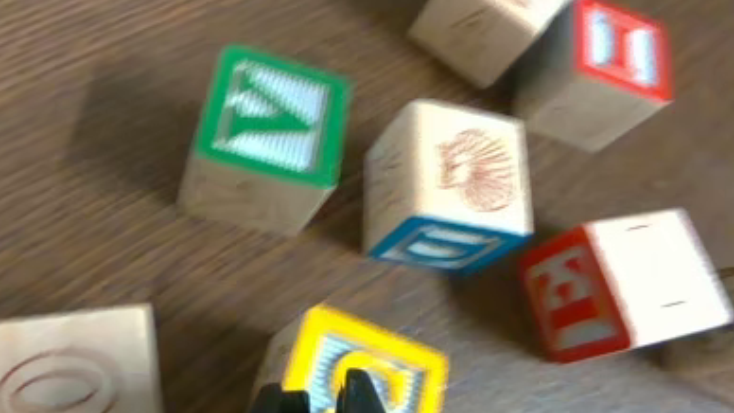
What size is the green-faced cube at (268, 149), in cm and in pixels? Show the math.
Physical size ≈ 4.1 cm
Edges: (245, 226), (295, 63)
Size in pixels = √((295 − 245)² + (226 − 63)²) = 170 px
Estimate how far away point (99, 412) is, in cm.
10.3
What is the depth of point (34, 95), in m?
0.156
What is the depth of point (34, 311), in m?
0.135
